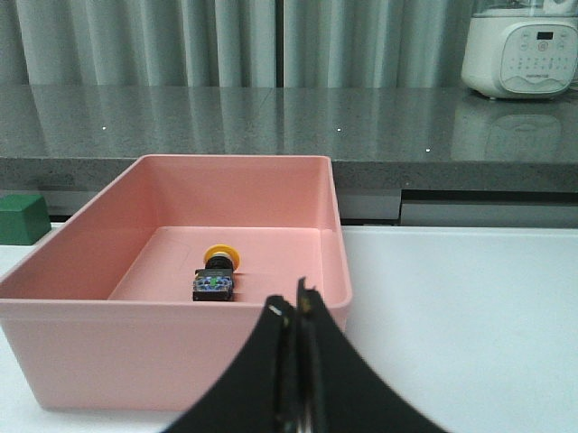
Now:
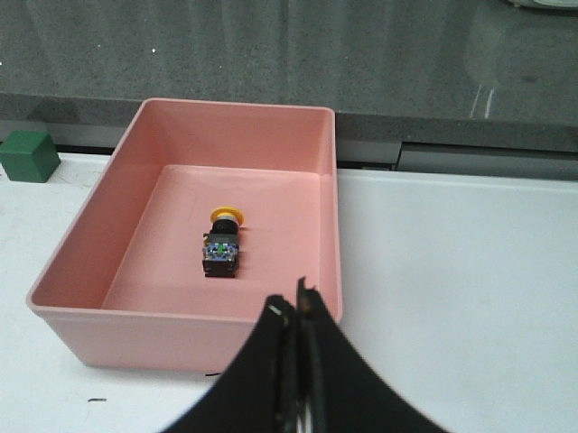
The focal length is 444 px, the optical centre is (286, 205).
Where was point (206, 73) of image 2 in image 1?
[204, 141]
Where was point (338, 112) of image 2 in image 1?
[334, 161]
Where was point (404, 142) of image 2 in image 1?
[403, 192]
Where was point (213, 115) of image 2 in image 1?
[210, 167]
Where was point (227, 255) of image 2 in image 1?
[220, 287]
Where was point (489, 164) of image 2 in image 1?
[494, 213]
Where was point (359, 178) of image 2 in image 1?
[362, 232]
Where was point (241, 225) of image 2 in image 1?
[237, 268]
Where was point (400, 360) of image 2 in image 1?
[429, 393]
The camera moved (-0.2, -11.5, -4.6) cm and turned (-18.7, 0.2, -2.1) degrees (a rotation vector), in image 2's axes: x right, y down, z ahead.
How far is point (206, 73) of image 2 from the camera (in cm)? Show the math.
Same point in image 1: (204, 141)
Lens distortion: small
Corrected for the turn = (204, 141) rotated by (18.7, -0.2, 2.1) degrees = (199, -24)
Disparity in y = -24 - 73 = -97 px
Pixels from centre = -24 - 205 = -229 px
Depth = (focal length × move down - pixels from centre × move ahead) / disparity = (444 × (-11.5) - (-229) × (-4.6)) / (-97) = (-5106 - 1053.4) / (-97) = -6159.4 / (-97) = 63.5 cm
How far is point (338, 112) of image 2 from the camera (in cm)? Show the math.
Same point in image 1: (334, 161)
Lens distortion: small
Corrected for the turn = (334, 161) rotated by (18.7, -0.2, 2.1) degrees = (341, 6)
Disparity in y = 6 - 112 = -106 px
Pixels from centre = 6 - 205 = -199 px
Depth = (focal length × move down - pixels from centre × move ahead) / disparity = (444 × (-11.5) - (-199) × (-4.6)) / (-106) = (-5106 - 915.4) / (-106) = -6021.4 / (-106) = 56.8 cm
